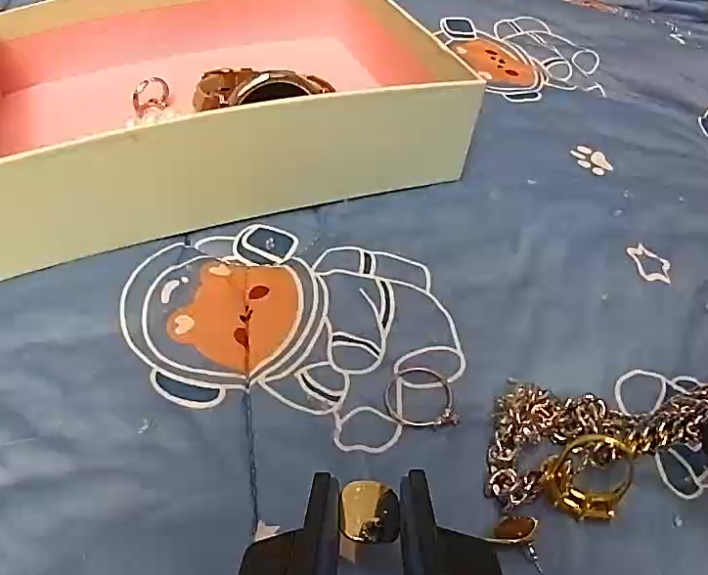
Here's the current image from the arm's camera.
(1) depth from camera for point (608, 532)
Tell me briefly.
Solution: Somewhere near 13.7 centimeters.
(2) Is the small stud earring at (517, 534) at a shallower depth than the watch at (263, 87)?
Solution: yes
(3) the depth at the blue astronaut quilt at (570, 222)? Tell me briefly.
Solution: I'd estimate 22.8 centimeters.
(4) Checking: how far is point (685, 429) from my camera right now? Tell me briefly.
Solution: 12.8 centimeters from the camera.
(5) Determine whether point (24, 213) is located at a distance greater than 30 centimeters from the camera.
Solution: no
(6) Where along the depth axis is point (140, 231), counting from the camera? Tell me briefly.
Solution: It's about 20.1 centimeters away.
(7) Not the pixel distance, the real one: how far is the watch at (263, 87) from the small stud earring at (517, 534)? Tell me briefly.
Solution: It's about 17.7 centimeters.
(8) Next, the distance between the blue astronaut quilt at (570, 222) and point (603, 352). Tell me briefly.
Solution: Close to 6.7 centimeters.
